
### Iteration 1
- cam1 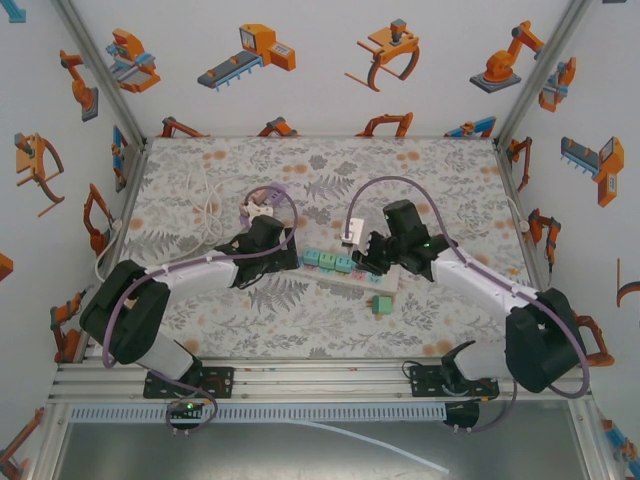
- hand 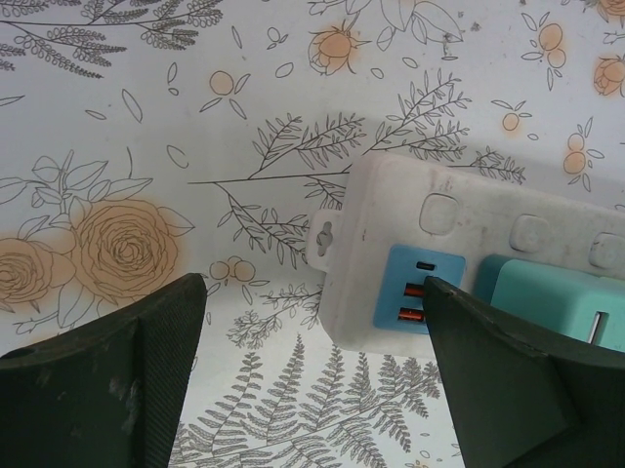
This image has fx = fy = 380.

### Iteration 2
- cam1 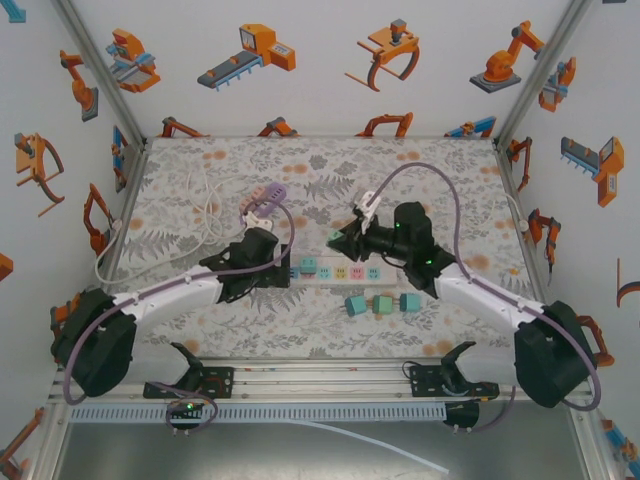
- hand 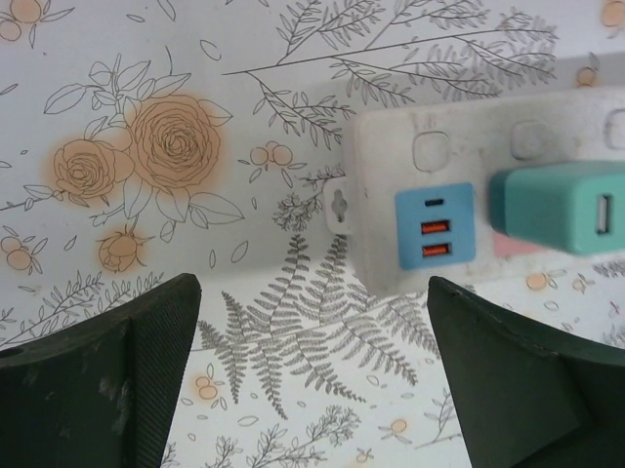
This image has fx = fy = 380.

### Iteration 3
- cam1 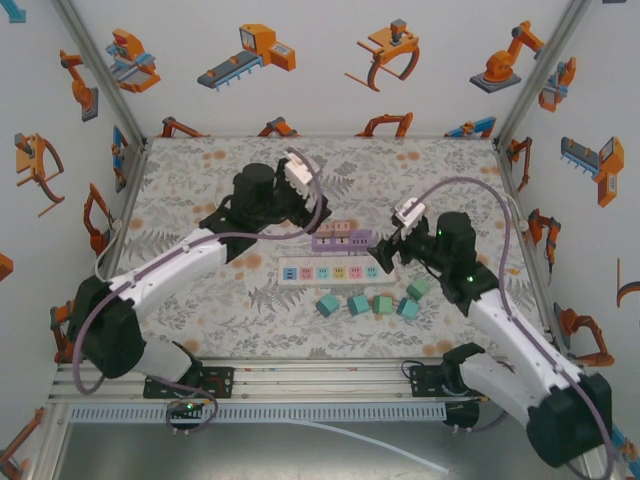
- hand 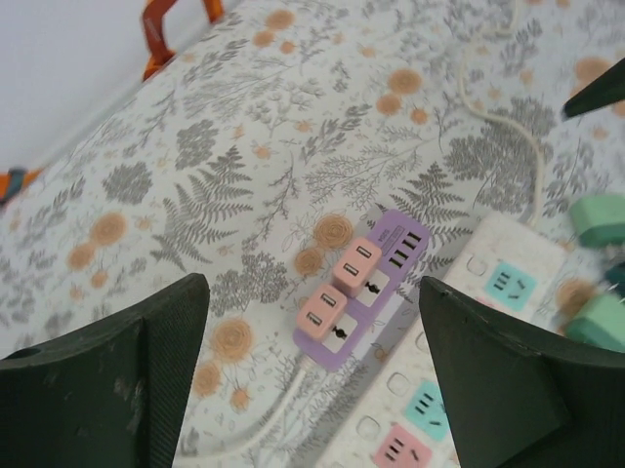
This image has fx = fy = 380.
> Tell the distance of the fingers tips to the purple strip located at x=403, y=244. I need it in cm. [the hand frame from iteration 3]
23 cm
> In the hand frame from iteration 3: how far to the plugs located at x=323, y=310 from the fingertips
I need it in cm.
15 cm
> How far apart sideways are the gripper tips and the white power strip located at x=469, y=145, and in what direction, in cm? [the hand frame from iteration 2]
Right: 6 cm
